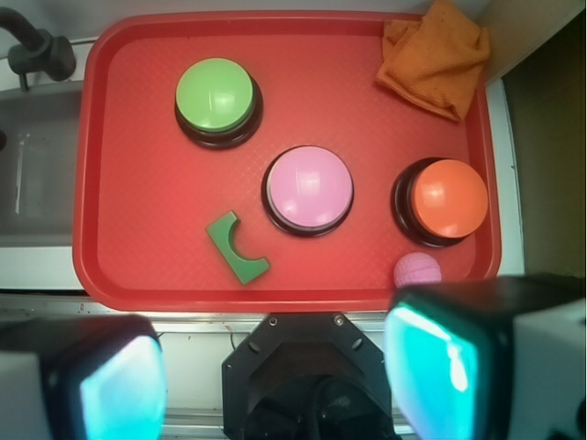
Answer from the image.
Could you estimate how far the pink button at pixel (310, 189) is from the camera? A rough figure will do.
26 centimeters

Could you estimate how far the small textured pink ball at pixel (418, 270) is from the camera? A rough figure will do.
26 centimeters

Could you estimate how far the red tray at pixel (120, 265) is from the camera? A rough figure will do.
28 centimeters

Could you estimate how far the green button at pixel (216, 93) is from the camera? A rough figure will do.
27 centimeters

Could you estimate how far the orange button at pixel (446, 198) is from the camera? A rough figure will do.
26 centimeters

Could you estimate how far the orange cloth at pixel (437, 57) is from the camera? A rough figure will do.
28 centimeters

